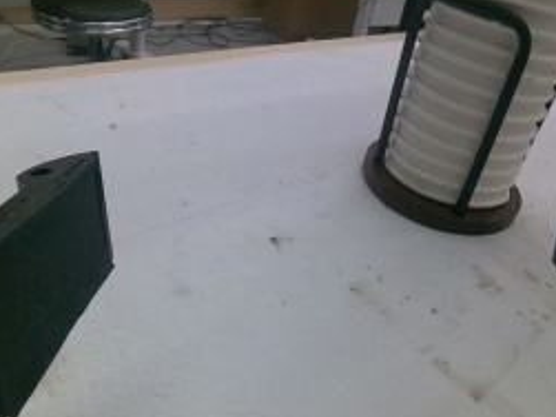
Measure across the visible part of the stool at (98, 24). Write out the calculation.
Physical span ≈ 27.6 cm
Endpoints: (40, 24), (149, 24)
Apparent span = 149 - 40 = 109 px
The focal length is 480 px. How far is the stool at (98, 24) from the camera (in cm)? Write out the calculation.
Depth = focal length · physical span / apparent span = 480 · 27.6 / 109 = 121.5 cm
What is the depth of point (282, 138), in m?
0.37
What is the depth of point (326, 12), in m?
2.72
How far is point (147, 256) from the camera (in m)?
0.24
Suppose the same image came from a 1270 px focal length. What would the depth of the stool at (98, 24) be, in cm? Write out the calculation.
Depth = focal length · physical span / apparent span = 1270 · 27.6 / 109 = 321.6 cm
